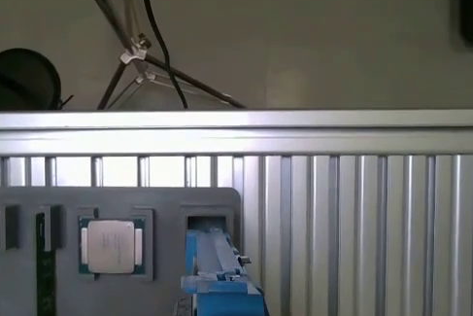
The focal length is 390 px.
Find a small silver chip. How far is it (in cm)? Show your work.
Pixel: (111, 238)
Opposite edges: (108, 221), (108, 273)
Size in pixels = 273 - 221 = 52 px
True size ≈ 4.1 cm
Distance = focal length * true size / size in pixels = 390 * 4.1 / 52 = 30.7 cm
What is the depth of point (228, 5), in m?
1.107
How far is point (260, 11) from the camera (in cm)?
110.7
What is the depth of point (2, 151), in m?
0.320
